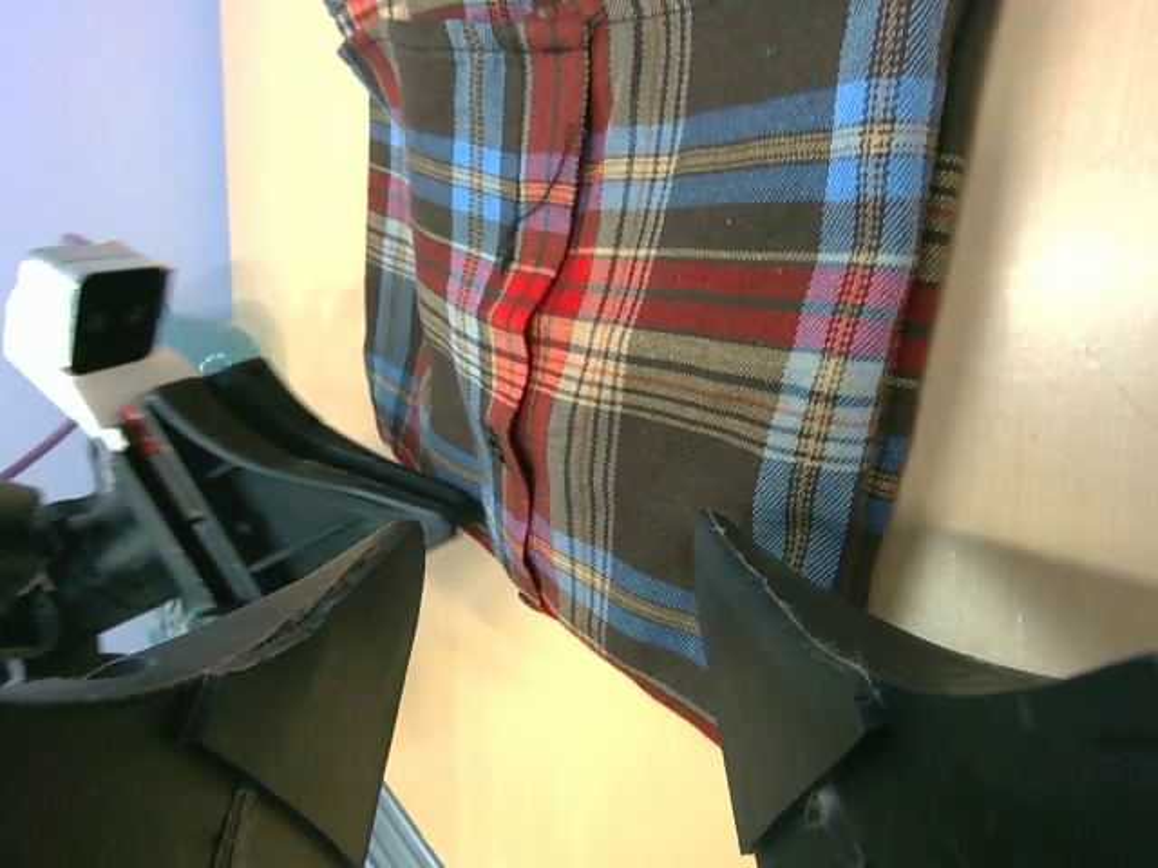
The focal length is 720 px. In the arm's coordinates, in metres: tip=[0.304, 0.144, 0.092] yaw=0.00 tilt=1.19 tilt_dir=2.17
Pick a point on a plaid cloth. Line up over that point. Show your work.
Plaid cloth: pixel (661, 217)
Going straight down, the gripper lands at: (690, 518)
Error right in the image ≈ 0.000 m
Error up in the image ≈ 0.070 m
Image right, in the arm's axes = (cos(yaw), sin(yaw)) = (cos(0.00), sin(0.00)) = (1.000, 0.000)
Image up, in the arm's axes = (-sin(yaw), cos(yaw)) = (0.000, 1.000)
Move = error right × image right + error up × image up = 0.000 × (1.000, 0.000) + 0.070 × (0.000, 1.000) = (0.000, 0.070) m
New position = tip + move = (0.304, 0.144) + (0.000, 0.070) = (0.304, 0.214) m
Length of the move = √(0.000² + 0.070²) = 0.070 m
Lined up before the move (within 0.02 m)? 0.070 ≥ 0.02, so no
